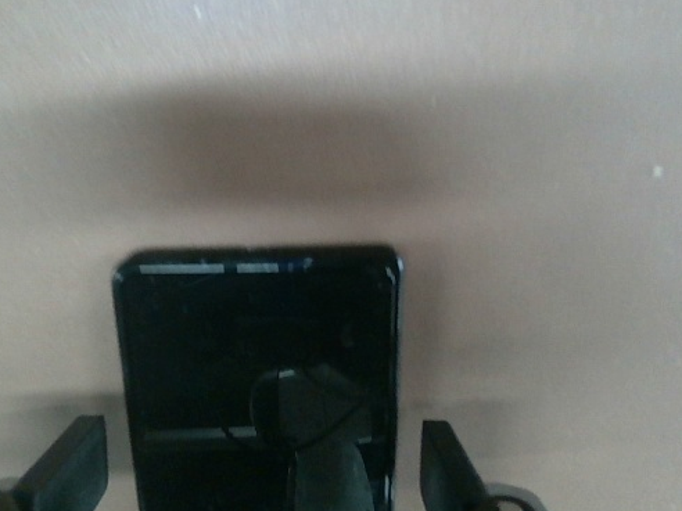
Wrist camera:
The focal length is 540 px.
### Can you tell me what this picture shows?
A glossy black, phone-like rectangle with rounded corners rests on a beige surface between two dark gripper fingers, with soft shadows around it.

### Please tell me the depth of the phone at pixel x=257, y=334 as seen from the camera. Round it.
Approximately 14 cm

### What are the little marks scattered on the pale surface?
Small whitish specks

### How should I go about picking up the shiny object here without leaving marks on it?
Hold it gently by its side edges and keep off the glossy front.

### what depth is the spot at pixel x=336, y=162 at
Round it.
Approximately 13 cm

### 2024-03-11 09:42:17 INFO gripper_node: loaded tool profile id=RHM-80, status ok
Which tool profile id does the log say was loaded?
The log says tool profile RHM-80 was loaded.

